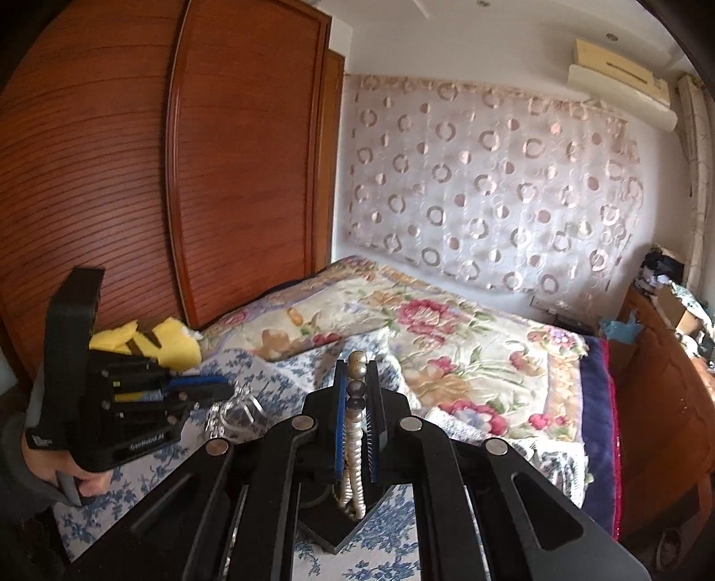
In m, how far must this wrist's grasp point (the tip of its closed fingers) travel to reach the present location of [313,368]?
0.683

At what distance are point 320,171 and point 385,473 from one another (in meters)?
1.393

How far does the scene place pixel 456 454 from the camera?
6.7cm

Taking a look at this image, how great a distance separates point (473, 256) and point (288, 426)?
202.8 cm

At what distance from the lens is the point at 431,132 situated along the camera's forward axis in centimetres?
165.2

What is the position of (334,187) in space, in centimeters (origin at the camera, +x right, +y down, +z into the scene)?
(-18.7, -97.2, 221.9)

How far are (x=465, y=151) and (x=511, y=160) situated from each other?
0.332 meters

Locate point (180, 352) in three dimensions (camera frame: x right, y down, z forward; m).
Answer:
(-0.453, 0.133, 0.599)

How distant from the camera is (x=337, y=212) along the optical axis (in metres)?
2.325

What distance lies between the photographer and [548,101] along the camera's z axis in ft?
3.636

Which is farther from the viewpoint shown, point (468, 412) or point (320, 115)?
point (320, 115)

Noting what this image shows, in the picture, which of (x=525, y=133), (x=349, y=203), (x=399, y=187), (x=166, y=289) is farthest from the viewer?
(x=349, y=203)

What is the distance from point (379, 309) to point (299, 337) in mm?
403

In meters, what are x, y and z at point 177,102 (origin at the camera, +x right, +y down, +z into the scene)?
(-0.554, -0.615, 0.544)

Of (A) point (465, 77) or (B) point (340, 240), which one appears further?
(B) point (340, 240)

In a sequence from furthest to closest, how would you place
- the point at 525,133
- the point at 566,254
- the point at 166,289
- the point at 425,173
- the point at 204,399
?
1. the point at 425,173
2. the point at 566,254
3. the point at 525,133
4. the point at 166,289
5. the point at 204,399

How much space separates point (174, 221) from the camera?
0.725 metres

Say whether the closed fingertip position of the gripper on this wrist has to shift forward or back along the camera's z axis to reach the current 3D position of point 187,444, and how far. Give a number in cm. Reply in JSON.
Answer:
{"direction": "forward", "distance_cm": 15.2}

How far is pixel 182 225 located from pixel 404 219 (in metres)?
1.640

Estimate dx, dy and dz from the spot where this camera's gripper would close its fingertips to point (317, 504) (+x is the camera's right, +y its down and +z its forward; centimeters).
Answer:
(-4.1, 17.5, 9.9)

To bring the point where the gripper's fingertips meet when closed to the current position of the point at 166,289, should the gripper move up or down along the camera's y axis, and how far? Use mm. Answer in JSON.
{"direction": "up", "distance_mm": 79}

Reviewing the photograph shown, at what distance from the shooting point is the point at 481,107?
1.385 metres

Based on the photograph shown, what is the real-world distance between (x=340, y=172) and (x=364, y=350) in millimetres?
1790

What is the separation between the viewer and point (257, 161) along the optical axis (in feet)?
3.084

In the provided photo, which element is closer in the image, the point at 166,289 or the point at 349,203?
the point at 166,289

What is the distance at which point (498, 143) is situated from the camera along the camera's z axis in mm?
1445

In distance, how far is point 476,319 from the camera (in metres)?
1.143
